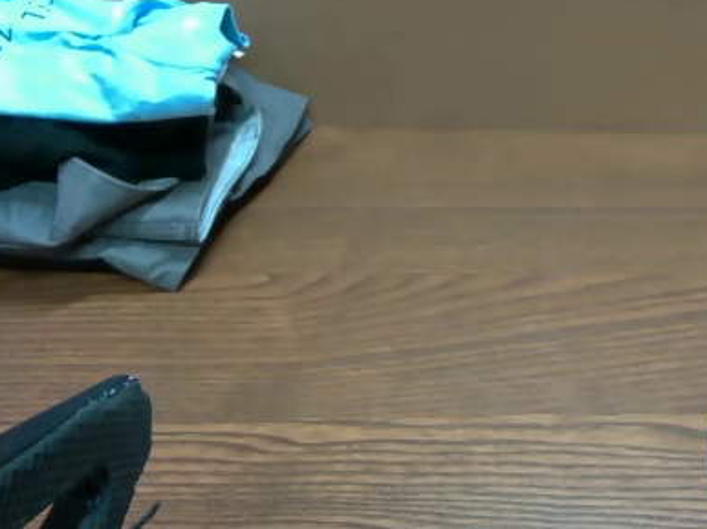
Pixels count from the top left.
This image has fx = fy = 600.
1. how much left or right till im lined up with the cloth at (21,52)
26.1 centimetres to the left.
2. How deep is the cloth at (21,52) relative to the fingertips, in the gripper's pointing direction?
30.3 centimetres.
